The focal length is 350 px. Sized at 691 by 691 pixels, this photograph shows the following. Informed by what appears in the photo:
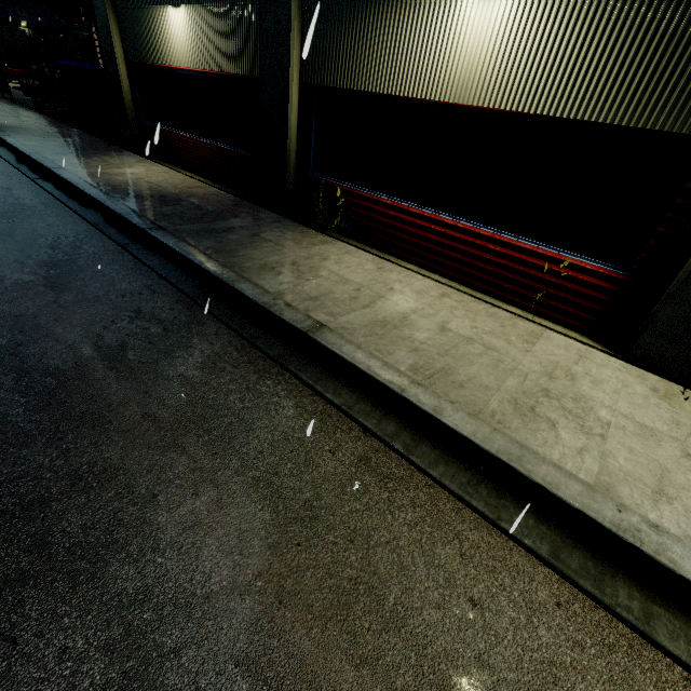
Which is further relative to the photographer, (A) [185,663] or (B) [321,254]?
(B) [321,254]

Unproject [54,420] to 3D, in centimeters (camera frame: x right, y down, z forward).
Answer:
(-249, 64, 296)

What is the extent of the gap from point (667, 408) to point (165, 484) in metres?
5.06

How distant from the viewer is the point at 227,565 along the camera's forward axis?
7.36ft

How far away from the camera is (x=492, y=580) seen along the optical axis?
238 cm

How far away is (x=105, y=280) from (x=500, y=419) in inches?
216

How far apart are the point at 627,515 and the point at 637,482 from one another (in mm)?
468

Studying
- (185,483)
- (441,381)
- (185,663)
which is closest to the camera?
(185,663)

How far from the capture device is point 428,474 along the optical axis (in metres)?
2.96

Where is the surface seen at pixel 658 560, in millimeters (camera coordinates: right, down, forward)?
(2136, 1472, 2361)

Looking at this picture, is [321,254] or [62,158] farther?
[62,158]

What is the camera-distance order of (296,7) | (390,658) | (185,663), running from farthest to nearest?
(296,7) → (390,658) → (185,663)

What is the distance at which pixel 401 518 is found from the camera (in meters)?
2.65

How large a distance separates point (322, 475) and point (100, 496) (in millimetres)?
1616

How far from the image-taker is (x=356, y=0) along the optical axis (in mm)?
5594

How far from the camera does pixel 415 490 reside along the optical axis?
2.86 metres

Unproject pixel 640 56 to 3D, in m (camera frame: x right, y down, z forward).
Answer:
(3.28, -3.21, 3.84)

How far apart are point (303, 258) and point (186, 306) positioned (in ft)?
6.99

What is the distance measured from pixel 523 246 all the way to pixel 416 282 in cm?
168

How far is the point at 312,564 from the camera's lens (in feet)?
7.59

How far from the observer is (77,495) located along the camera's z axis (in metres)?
2.48

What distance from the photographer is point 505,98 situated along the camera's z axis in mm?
4773

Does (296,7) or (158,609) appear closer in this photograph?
(158,609)
